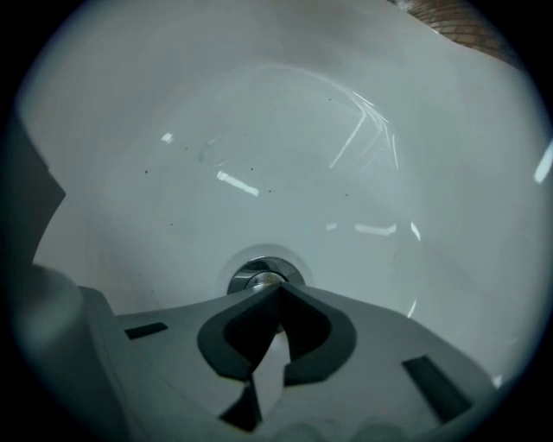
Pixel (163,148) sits 0.174 m from the camera.
